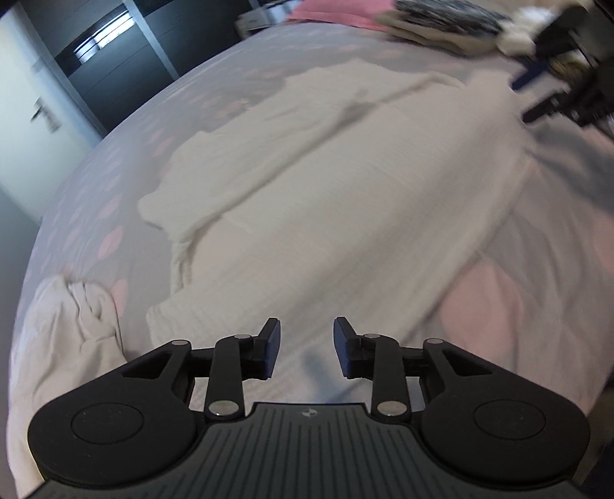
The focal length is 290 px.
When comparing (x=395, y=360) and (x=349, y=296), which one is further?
(x=349, y=296)

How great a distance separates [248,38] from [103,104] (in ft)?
4.729

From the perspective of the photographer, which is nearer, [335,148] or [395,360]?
[395,360]

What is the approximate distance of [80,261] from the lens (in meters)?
0.451

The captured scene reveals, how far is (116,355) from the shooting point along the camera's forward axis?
0.238 m

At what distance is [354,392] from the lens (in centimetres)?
18.1

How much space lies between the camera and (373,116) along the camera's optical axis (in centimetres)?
36.3

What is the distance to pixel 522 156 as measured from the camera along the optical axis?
0.245 meters

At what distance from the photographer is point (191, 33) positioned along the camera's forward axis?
169.6 centimetres

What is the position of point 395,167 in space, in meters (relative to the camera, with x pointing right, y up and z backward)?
(0.094, 0.098, -0.296)

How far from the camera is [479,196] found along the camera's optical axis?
0.781 ft

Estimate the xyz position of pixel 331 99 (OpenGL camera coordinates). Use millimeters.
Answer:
(36, 258, -422)

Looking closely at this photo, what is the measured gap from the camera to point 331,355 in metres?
0.201

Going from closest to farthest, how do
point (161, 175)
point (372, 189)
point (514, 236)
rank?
1. point (514, 236)
2. point (372, 189)
3. point (161, 175)

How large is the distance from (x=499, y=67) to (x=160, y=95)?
1349mm

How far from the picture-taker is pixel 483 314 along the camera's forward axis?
0.182m

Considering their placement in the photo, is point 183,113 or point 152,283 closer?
point 152,283

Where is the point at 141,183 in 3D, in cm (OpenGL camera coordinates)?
(-35.1, 15.5, -51.9)

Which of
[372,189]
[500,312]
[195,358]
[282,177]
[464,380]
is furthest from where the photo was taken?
[282,177]

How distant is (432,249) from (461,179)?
9.4 cm

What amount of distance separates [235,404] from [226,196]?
322 millimetres

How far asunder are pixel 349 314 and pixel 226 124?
1.517ft

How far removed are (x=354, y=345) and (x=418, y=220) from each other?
7.11 inches
